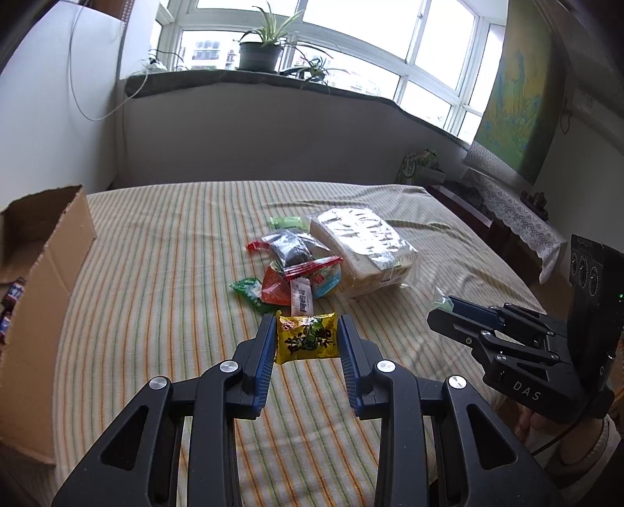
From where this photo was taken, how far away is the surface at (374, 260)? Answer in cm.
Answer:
20.9 centimetres
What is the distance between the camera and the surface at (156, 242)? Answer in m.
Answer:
0.214 metres
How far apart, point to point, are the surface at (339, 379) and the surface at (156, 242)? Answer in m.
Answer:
0.215 metres
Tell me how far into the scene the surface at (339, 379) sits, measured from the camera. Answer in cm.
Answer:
15.3 centimetres
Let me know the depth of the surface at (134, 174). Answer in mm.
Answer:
595 millimetres
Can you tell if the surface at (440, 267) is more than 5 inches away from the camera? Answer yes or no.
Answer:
Yes
